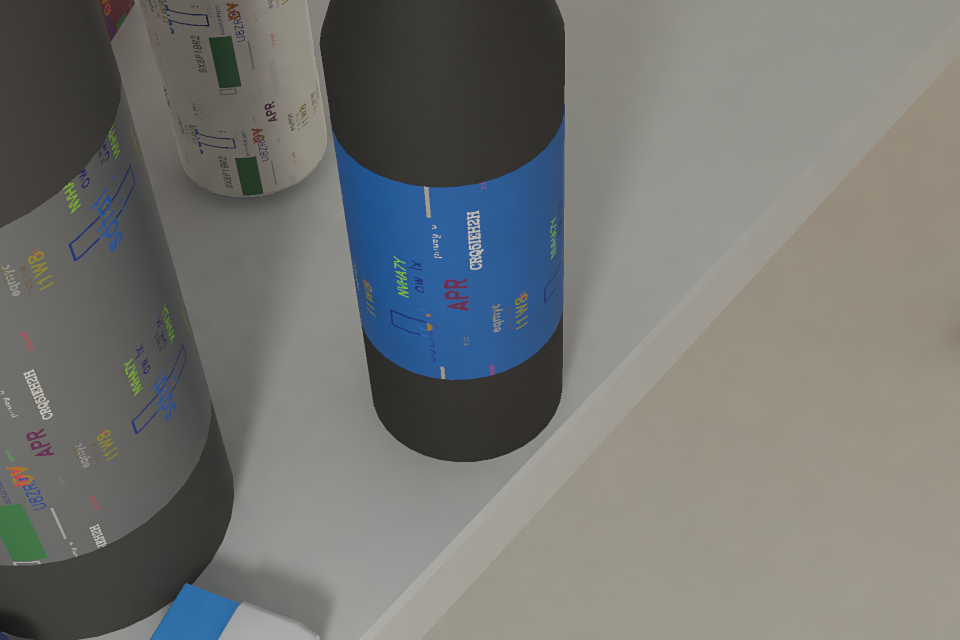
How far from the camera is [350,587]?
42.5 centimetres

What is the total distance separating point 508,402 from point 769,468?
0.982 metres

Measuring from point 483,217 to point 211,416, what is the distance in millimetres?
101

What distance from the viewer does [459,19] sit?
1.102 feet

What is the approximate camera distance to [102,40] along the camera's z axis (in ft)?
1.037

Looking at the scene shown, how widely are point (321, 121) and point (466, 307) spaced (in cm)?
15.5

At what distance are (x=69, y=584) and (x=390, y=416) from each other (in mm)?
106

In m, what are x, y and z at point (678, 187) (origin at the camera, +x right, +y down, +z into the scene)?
(0.069, -0.046, 0.524)

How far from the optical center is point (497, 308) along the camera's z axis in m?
0.401

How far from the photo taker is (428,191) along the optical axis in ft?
1.199

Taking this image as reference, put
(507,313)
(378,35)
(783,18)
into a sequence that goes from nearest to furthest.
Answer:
1. (378,35)
2. (507,313)
3. (783,18)

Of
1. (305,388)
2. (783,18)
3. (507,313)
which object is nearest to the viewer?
(507,313)

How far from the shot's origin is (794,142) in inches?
21.15

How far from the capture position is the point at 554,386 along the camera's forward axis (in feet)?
1.479

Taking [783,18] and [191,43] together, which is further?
[783,18]

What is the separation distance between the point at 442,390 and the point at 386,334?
23mm

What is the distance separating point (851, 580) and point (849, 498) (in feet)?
0.280

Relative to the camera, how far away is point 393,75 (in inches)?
13.55

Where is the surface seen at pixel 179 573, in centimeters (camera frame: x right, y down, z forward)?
(-8.4, 7.1, 41.9)

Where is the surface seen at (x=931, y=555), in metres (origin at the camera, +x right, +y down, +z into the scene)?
(0.394, 0.205, 1.309)

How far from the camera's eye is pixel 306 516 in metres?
0.441

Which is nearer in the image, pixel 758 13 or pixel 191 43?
pixel 191 43

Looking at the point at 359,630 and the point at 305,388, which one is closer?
the point at 359,630
